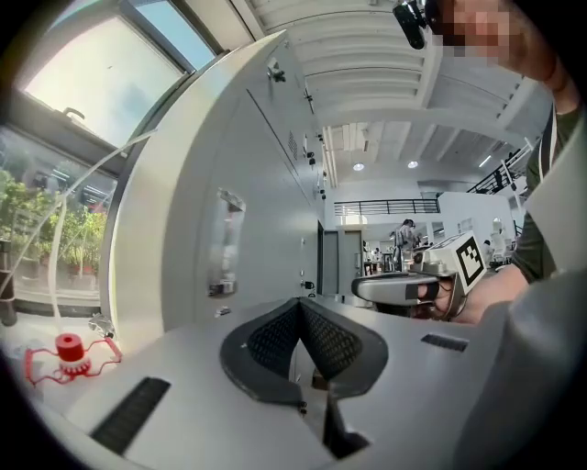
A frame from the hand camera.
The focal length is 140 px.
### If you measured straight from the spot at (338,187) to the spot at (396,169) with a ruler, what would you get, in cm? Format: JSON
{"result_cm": 316.3}

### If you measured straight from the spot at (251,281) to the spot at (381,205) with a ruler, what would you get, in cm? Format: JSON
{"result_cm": 778.5}

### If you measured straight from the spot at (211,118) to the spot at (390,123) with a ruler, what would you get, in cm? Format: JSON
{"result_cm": 654.2}

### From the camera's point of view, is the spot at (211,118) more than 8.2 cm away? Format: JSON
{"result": true}

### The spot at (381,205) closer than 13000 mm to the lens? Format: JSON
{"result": true}

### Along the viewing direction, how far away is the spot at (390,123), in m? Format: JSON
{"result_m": 3.801}

